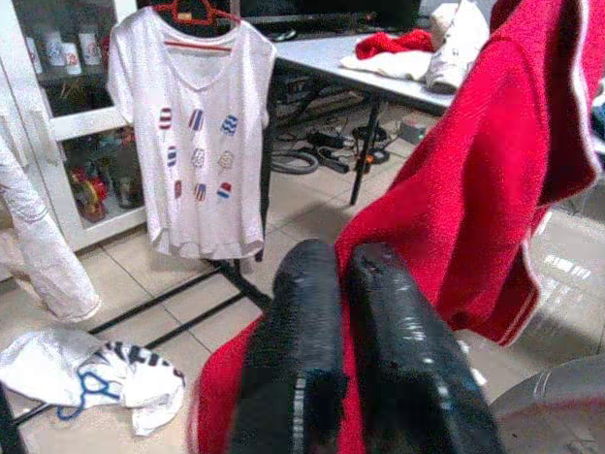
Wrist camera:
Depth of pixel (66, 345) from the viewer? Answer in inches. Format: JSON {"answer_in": 38.2}
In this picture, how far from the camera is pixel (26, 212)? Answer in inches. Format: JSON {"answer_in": 23.4}
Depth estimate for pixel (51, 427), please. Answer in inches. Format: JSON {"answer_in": 34.0}
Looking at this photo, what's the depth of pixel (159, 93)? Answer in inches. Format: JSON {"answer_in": 34.0}
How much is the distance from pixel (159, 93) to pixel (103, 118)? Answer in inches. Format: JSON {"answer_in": 14.6}
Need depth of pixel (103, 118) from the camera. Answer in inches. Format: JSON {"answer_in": 44.4}
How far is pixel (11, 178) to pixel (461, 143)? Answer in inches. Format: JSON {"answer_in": 25.7}
